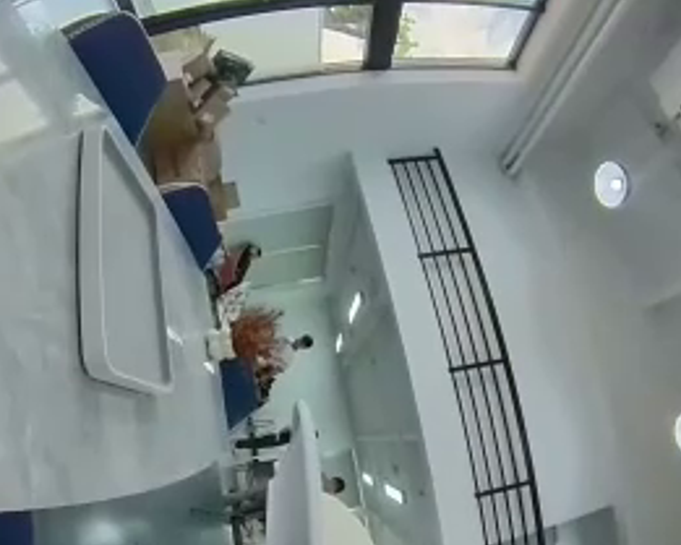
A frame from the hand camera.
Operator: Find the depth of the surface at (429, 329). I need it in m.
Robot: 4.564 metres.
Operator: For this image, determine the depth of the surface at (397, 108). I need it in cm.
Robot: 478.8 centimetres.
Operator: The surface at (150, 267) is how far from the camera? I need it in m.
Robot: 0.688 metres.
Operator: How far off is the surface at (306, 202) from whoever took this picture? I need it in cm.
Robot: 597.6 centimetres.
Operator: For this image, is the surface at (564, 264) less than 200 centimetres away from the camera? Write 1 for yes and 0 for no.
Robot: 0
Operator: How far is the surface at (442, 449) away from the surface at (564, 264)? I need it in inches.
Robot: 114.0 inches.
